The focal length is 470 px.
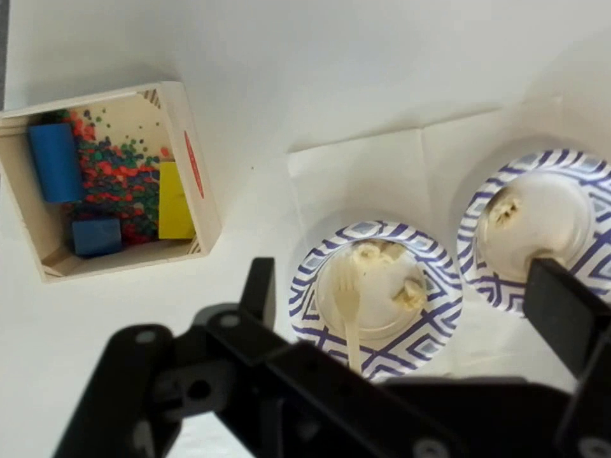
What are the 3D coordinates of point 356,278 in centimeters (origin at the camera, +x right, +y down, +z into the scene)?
(4.7, 4.6, 42.9)

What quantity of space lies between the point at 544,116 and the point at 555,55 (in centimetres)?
4.8

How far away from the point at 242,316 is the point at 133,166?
31.9 cm

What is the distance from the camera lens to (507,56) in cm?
37.6

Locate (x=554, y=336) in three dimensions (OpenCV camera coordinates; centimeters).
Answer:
(7.6, 3.3, 14.1)

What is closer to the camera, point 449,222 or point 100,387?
point 100,387

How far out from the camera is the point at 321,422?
0.262 feet

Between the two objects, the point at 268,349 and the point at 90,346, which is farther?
the point at 90,346

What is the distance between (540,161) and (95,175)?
14.42 inches

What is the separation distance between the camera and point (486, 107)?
0.388 metres

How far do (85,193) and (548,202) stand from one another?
40.2cm

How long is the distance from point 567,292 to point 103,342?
1.396 ft

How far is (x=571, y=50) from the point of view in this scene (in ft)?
1.229

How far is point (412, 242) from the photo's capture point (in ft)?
1.263

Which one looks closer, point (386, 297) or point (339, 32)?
point (339, 32)

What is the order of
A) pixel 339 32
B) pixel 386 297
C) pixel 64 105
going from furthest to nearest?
pixel 386 297, pixel 339 32, pixel 64 105

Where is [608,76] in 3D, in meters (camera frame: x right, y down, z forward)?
(0.248, -0.125, 0.380)

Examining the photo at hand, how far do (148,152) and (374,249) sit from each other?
8.24 inches

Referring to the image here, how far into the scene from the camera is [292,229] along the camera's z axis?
418 mm

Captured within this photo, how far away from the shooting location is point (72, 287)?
0.434 metres

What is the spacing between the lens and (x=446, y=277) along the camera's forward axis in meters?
0.395

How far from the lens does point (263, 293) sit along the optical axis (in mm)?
131

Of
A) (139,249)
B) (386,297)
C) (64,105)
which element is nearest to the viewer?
(64,105)
